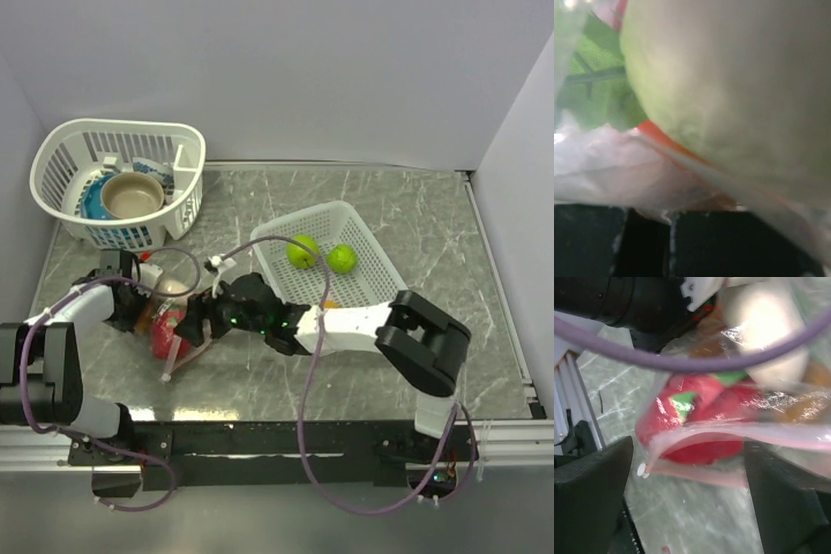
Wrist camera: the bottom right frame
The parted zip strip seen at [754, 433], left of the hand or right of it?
right
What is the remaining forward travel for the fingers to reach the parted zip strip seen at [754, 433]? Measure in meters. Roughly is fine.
0.01 m
